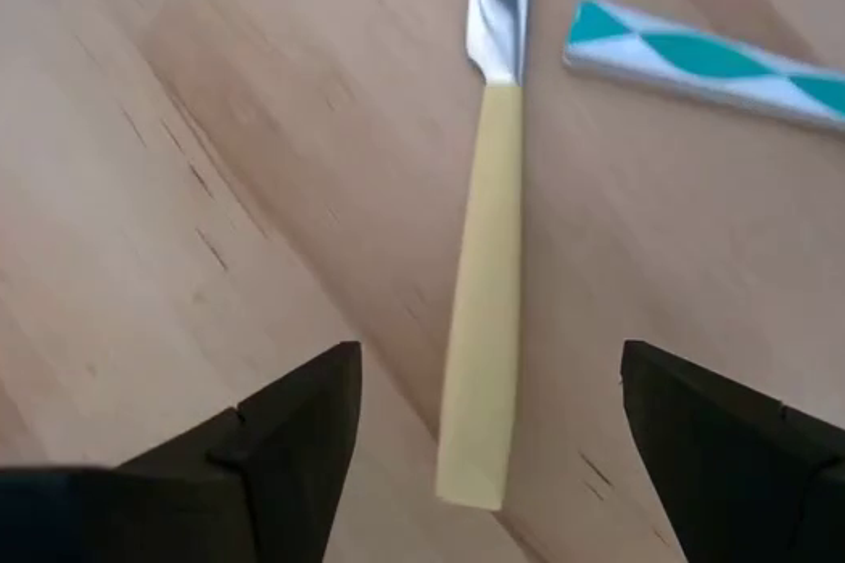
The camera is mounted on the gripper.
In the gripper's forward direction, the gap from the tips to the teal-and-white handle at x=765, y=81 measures 35 millimetres.
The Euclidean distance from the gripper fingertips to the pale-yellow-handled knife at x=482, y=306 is 36 millimetres.
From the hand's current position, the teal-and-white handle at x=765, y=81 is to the right.
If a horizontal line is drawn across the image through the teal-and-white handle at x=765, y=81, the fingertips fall below it.
